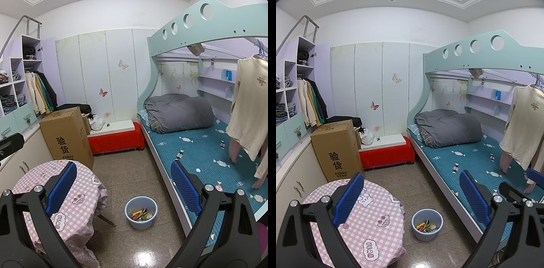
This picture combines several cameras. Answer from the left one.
### Quick one: depth of pixel (156, 60)?
(A) 5.5 ft
(B) 25.1 ft
(C) 11.7 ft
(A)

### Let me check the distance from pixel (217, 184) to pixel (163, 59).
(A) 5.8 ft
(B) 3.9 ft
(A)

### Give me the range from the camera to pixel (167, 177).
(A) 6.4 ft
(B) 3.1 ft
(B)

### Say which is more distant from the camera: pixel (143, 130) or pixel (161, 136).
(A) pixel (161, 136)
(B) pixel (143, 130)
(B)

### Say the depth of pixel (99, 47).
(A) 4.8 ft
(B) 10.6 ft
(C) 2.2 ft
(A)

### Camera-wise, pixel (217, 184) or pixel (163, 59), which is closer?
(A) pixel (163, 59)
(B) pixel (217, 184)
(B)

### Measure the straight-line distance from pixel (161, 136) to pixel (143, 130).
(A) 1.4 ft
(B) 0.4 ft
(C) 0.3 ft
(D) 0.8 ft
(A)

